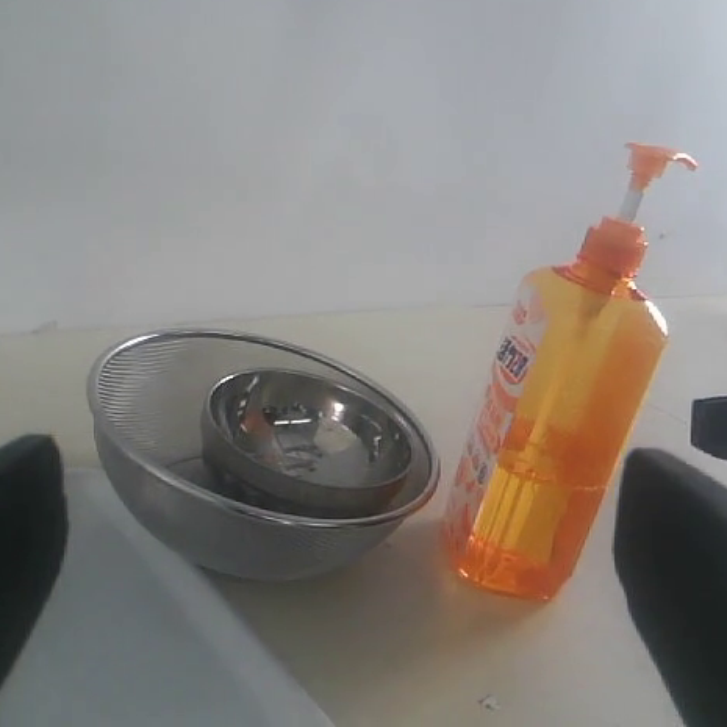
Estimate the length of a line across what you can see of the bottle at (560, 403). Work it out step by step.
Actual span ≈ 28.3 cm
Edge pixels: (495, 590), (652, 145)
Apparent span = √((652 − 495)² + (590 − 145)²) = 472 px
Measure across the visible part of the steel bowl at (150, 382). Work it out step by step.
Actual span ≈ 18.1 cm
Edge pixels: (91, 408), (419, 507)
Apparent span = √((419 − 91)² + (507 − 408)²) = 343 px
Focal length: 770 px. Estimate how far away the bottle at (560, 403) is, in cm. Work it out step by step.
Distance from the camera = focal length × actual span / apparent span = 770 × 28.3 / 472 = 46.2 cm
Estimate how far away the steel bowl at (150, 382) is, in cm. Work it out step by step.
Distance from the camera = focal length × actual span / apparent span = 770 × 18.1 / 343 = 40.6 cm
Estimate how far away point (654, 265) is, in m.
1.392
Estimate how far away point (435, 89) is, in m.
0.854
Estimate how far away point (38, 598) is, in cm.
11.2
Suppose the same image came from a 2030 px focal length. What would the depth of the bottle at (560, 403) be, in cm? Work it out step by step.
Distance from the camera = focal length × actual span / apparent span = 2030 × 28.3 / 472 = 121.7 cm
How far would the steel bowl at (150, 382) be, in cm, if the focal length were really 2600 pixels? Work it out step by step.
Distance from the camera = focal length × actual span / apparent span = 2600 × 18.1 / 343 = 137.2 cm
